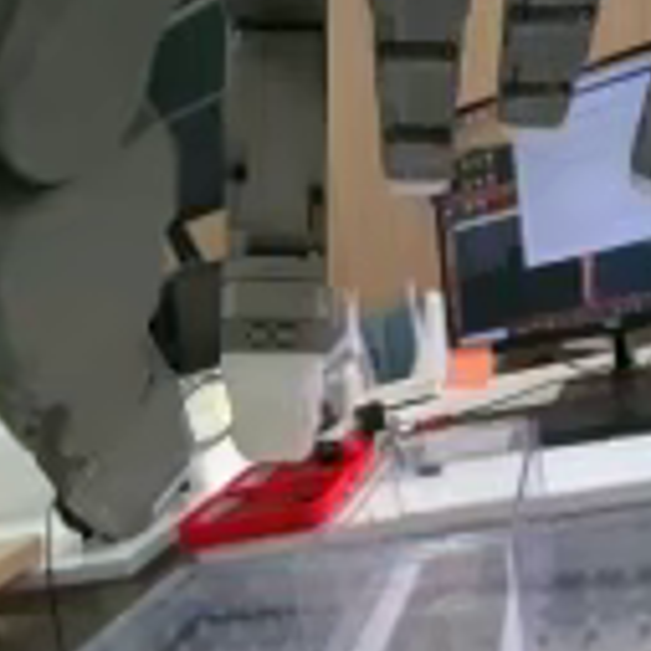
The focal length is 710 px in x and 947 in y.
Input: Please estimate how far the spot at x=356, y=192 lies from the spot at x=479, y=397. I need it in feet. Reply in plain English.
Output: As the crow flies, the spot at x=356, y=192 to the spot at x=479, y=397 is 5.4ft.
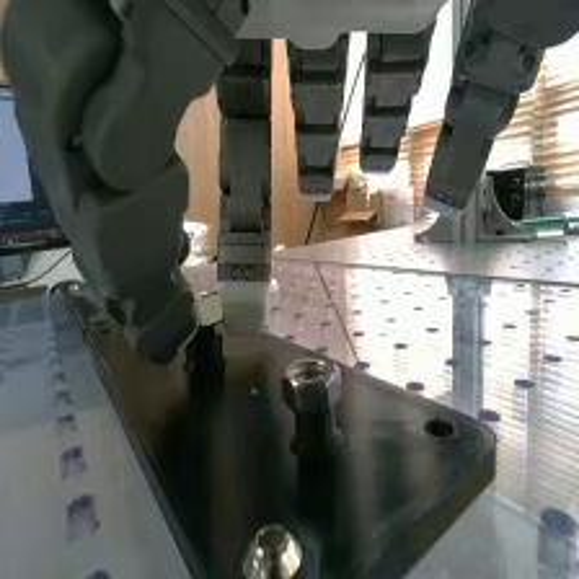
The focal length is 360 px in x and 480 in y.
Input: Please estimate how far the spot at x=156, y=409 lies from the larger nut at x=308, y=383. I need it in feet. Reply in plain English.
Output: As the crow flies, the spot at x=156, y=409 to the larger nut at x=308, y=383 is 0.2ft.
